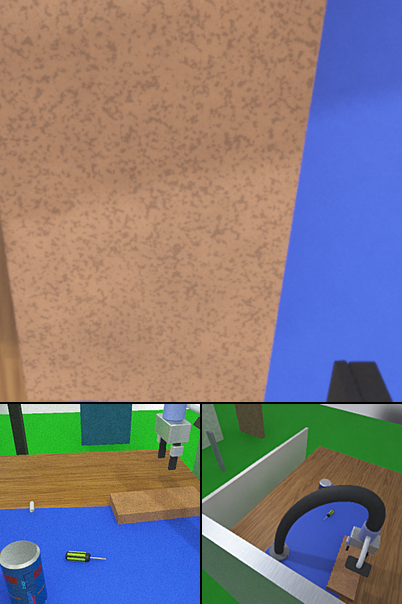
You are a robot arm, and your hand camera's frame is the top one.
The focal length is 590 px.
Input: Need depth of the box @ (146, 187) from the camera. [m] Format: JSON
Output: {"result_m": 0.208}
Input: Need depth of the point at (62, 10) from the camera. [m] Format: JSON
Output: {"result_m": 0.175}
Input: Need depth of the point at (241, 137) from the camera. [m] Format: JSON
Output: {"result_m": 0.200}
Input: Need depth of the point at (312, 60) from the camera. [m] Format: JSON
Output: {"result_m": 0.188}
Input: Need depth of the point at (70, 144) from the camera. [m] Format: JSON
Output: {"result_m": 0.197}
Input: Need depth of the point at (218, 168) from the camera. [m] Format: JSON
Output: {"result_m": 0.205}
Input: Give me the range from the camera to the point at (362, 8). [m] Format: JSON
Output: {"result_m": 0.212}
